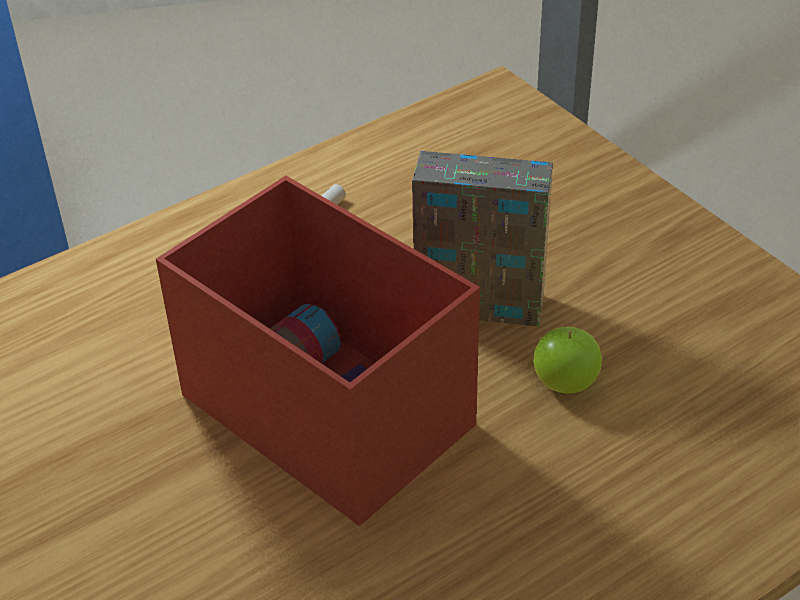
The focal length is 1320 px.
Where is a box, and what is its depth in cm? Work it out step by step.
Position in the image: (487, 227)
Opposite edges: (413, 233), (546, 244)
Span in the image = sqrt((546 - 413)^2 + (244 - 233)^2) = 133 px
Physical span: about 16.3 cm
Depth = focal length * physical span / span in the image = 1320 * 16.3 / 133 = 161.8 cm
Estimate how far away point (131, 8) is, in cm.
394.1
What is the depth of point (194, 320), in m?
1.475
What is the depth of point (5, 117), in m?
2.434
